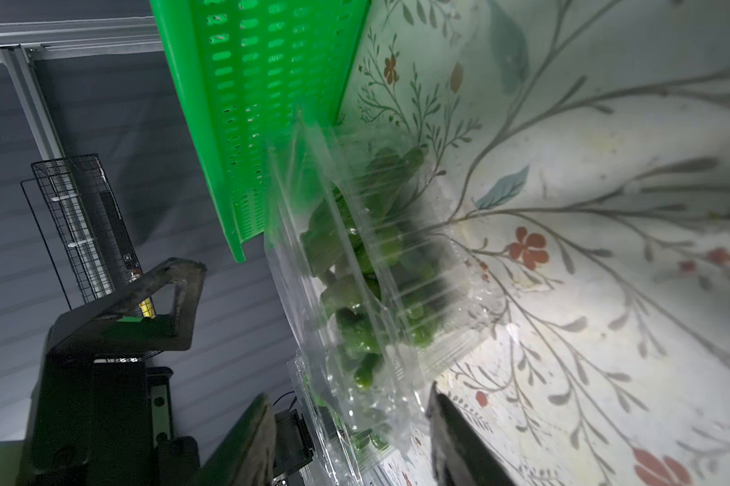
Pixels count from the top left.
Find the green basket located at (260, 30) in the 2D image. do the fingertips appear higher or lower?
Lower
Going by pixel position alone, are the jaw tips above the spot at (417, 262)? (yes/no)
No
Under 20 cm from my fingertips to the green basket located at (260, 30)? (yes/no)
Yes
